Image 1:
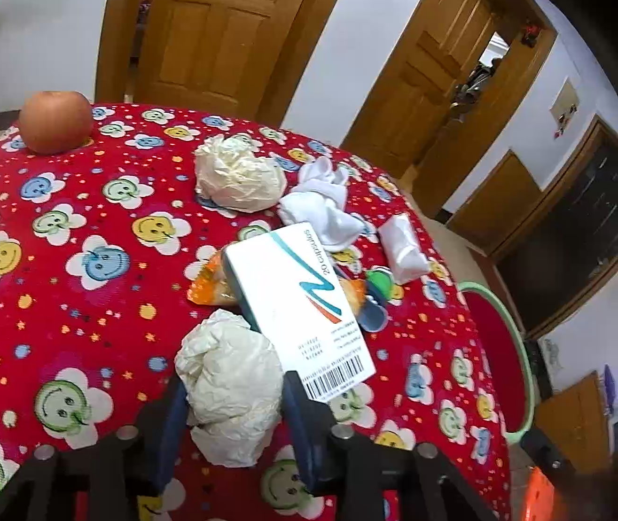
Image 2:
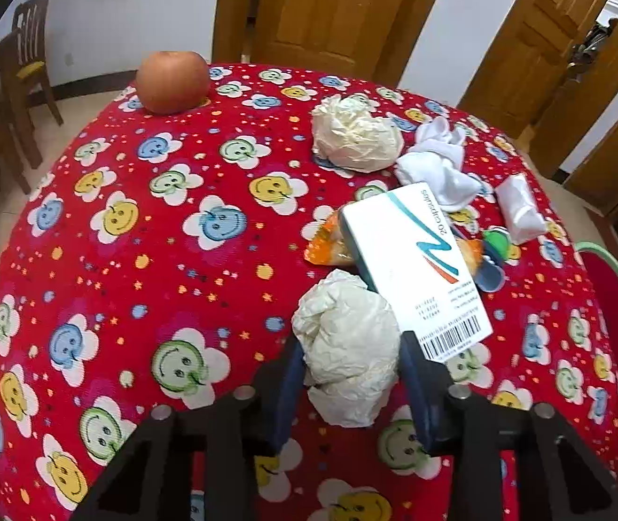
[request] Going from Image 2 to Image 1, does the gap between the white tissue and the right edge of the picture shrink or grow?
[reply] Grow.
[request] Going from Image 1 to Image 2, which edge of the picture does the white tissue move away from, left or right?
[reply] Left.
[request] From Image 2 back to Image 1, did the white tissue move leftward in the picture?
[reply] Yes.
